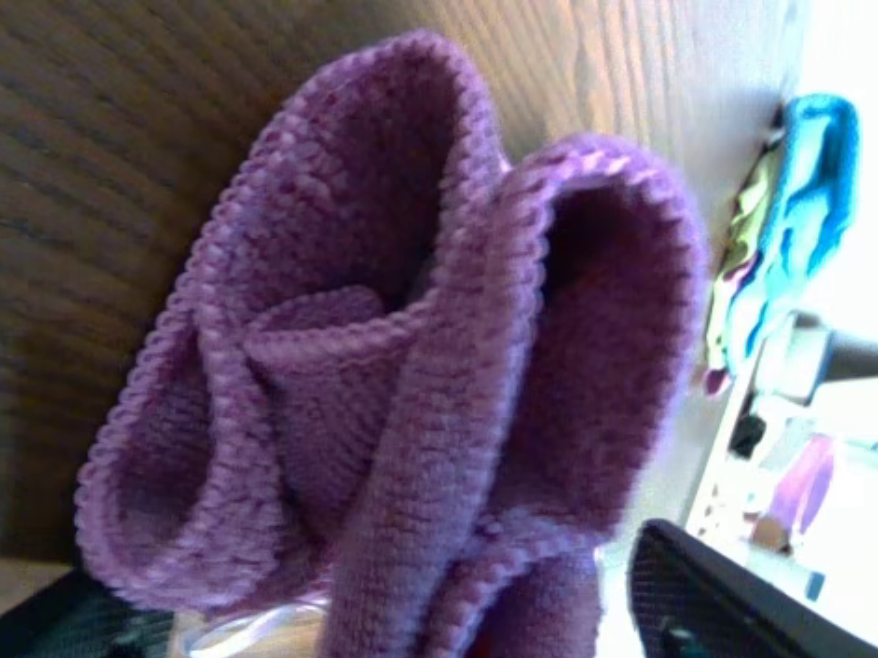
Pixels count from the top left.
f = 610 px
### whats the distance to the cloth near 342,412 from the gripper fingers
0.031 meters from the fingertips.

